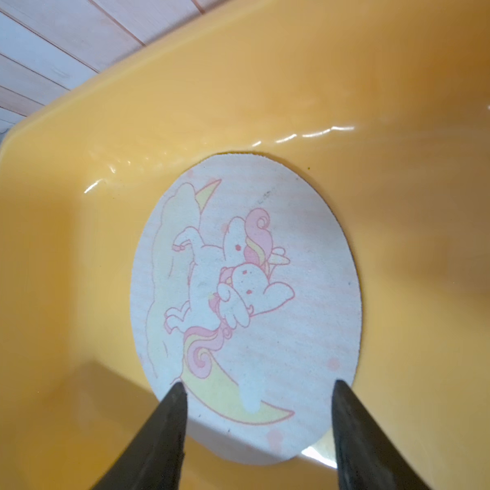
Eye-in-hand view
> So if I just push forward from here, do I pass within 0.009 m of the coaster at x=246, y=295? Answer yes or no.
no
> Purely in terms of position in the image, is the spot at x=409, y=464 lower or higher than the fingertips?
lower
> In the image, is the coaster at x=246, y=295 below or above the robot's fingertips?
above
